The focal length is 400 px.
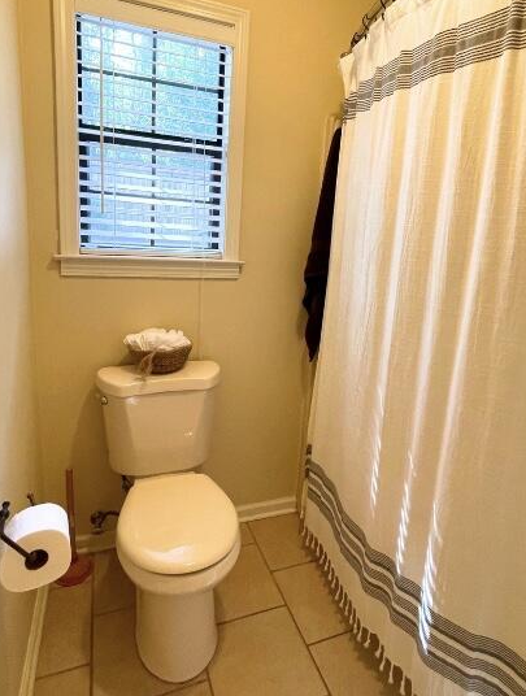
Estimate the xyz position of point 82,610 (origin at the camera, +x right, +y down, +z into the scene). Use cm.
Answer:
(-65, 93, 157)

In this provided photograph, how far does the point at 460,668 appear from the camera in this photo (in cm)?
106

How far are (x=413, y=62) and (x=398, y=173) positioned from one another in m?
0.30

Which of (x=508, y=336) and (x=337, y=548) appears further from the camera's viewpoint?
(x=337, y=548)

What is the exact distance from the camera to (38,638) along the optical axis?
143 centimetres

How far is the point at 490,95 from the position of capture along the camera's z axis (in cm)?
85

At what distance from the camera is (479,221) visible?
0.88 metres

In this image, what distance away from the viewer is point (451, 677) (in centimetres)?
109

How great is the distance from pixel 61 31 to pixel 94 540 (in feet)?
6.36

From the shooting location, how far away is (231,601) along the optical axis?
160cm

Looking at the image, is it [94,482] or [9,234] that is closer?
[9,234]

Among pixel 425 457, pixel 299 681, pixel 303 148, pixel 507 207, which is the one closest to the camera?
pixel 507 207

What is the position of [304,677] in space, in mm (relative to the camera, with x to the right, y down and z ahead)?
(137, 1026, 1364)

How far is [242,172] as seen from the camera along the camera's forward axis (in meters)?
1.58

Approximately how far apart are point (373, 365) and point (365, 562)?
0.65 meters

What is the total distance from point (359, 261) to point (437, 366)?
1.63 ft

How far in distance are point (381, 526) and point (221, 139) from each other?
4.92 ft

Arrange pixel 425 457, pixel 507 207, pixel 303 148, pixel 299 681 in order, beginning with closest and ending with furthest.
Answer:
pixel 507 207 < pixel 425 457 < pixel 299 681 < pixel 303 148

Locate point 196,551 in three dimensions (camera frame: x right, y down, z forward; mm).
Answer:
(-183, 564, 1205)

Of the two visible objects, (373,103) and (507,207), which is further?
(373,103)

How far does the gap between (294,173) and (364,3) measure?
771mm

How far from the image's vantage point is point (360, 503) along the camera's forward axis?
1.41m

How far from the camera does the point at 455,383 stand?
97 centimetres
